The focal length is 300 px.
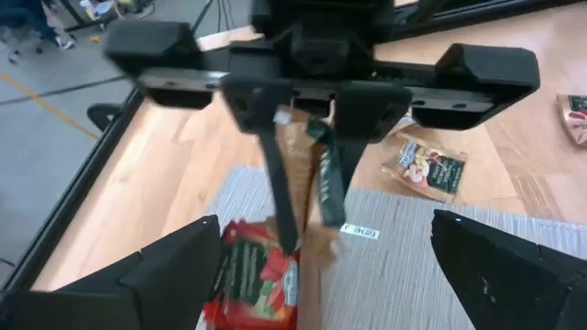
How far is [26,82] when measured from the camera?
3482 mm

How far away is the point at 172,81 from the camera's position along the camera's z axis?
0.462 ft

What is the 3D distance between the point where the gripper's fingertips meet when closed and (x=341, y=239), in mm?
188

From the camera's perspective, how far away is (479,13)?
0.44 m

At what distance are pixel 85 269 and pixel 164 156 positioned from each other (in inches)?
6.96

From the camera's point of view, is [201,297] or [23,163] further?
[23,163]

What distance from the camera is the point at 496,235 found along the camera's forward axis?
0.263 feet

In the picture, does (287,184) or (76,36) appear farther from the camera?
(76,36)

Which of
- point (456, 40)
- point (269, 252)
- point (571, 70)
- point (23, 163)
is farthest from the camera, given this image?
point (23, 163)

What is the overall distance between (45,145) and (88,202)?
2749mm

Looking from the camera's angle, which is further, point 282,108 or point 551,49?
point 551,49

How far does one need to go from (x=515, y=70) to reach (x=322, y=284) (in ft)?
0.71

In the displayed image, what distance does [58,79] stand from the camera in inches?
129.95

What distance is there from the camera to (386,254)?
0.27m

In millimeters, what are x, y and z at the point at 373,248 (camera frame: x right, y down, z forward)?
(72, 74, 274)

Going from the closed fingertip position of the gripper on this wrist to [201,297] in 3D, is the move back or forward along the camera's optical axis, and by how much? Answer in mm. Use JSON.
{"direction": "back", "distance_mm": 21}

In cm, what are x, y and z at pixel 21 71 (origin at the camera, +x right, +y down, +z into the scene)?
(-347.6, -122.0, 373.0)

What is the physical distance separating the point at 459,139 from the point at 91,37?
4899 mm

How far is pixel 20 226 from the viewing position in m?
1.91

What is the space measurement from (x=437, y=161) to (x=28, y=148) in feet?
10.82

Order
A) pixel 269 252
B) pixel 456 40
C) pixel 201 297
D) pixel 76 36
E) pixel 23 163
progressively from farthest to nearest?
pixel 76 36 > pixel 23 163 > pixel 456 40 > pixel 269 252 > pixel 201 297

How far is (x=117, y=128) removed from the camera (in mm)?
510

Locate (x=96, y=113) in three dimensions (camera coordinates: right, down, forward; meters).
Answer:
(-0.359, -0.099, 0.530)

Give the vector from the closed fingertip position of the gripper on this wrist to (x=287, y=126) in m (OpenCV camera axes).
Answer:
(-0.013, -0.035, 0.008)

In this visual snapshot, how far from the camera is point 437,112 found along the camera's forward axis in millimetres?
162

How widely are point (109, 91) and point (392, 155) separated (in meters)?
3.15

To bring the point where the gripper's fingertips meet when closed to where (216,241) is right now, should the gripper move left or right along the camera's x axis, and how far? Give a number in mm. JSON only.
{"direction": "left", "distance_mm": 37}
